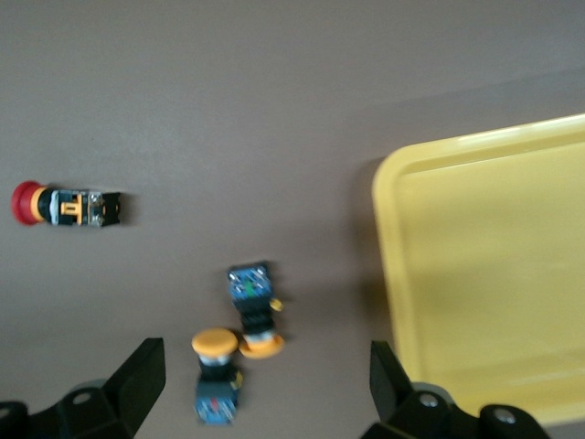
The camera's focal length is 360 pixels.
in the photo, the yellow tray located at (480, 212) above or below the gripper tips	above
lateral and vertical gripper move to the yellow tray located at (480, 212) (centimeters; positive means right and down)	(18.0, -4.9)
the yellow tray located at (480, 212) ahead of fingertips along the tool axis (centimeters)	15.9
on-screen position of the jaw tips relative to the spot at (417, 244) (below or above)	below
